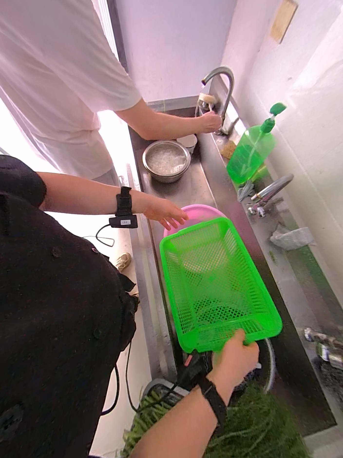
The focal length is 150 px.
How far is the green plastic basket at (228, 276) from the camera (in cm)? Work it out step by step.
Edges: (214, 219), (246, 343)
True span ≈ 44.3 cm
Apparent span = √((246 − 214)² + (343 − 219)²) = 128 px
Depth = focal length × true span ÷ apparent span = 150 × 44.3 ÷ 128 = 51.9 cm
